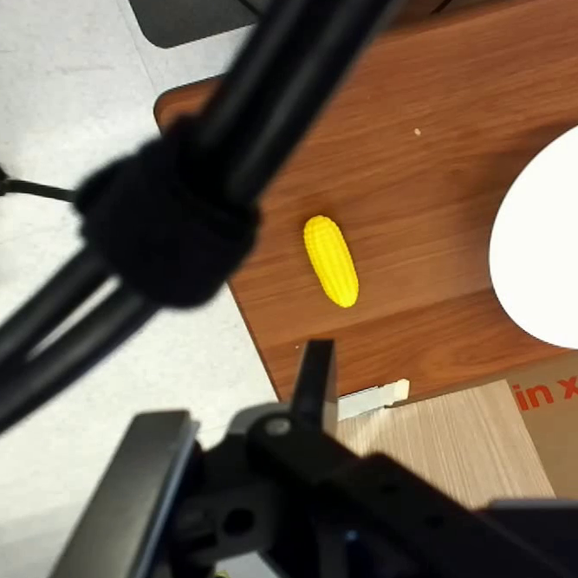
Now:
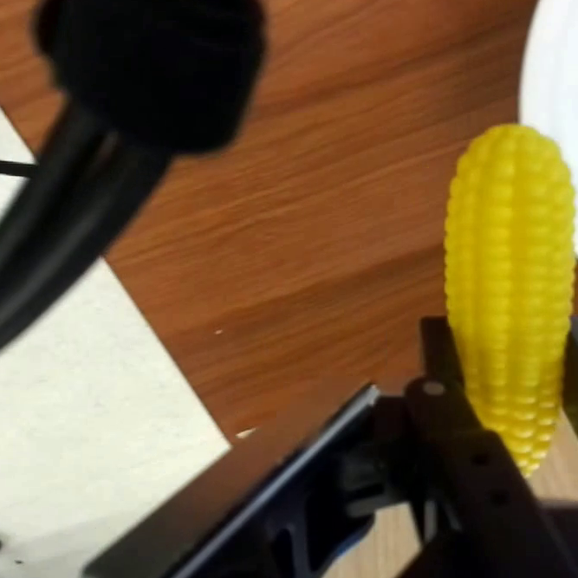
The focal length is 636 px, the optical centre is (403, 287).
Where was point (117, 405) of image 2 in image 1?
[105, 399]
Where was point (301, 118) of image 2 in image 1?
[365, 231]
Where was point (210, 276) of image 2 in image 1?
[296, 315]
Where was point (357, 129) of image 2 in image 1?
[395, 239]
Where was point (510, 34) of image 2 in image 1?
[485, 196]
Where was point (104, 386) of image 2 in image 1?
[96, 382]
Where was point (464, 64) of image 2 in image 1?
[459, 209]
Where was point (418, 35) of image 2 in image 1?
[435, 194]
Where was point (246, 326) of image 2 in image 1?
hidden
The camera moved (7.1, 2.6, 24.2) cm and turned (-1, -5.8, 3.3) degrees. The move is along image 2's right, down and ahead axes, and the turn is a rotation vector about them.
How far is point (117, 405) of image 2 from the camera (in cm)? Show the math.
Match in image 1: (105, 399)
Lens distortion: small
Without the rotation = (105, 399) rotated by (1, 5.8, -3.3) degrees = (187, 398)
Disparity in x = 187 - 117 = 70 px
Pixels from centre = 187 - 403 = -216 px
Depth = (focal length * move right - pixels from centre * move ahead) / disparity = (636 * 7.1 - (-216) * 24.2) / 70 = (4515.6 - (-5227.2)) / 70 = 9742.8 / 70 = 139.2 cm
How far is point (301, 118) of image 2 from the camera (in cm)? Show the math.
Match in image 1: (365, 231)
Lens distortion: small
Without the rotation = (365, 231) rotated by (1, 5.8, -3.3) degrees = (426, 220)
Disparity in x = 426 - 301 = 125 px
Pixels from centre = 426 - 403 = 23 px
Depth = (focal length * move right - pixels from centre * move ahead) / disparity = (636 * 7.1 - 23 * 24.2) / 125 = (4515.6 - 556.6) / 125 = 3959 / 125 = 31.7 cm
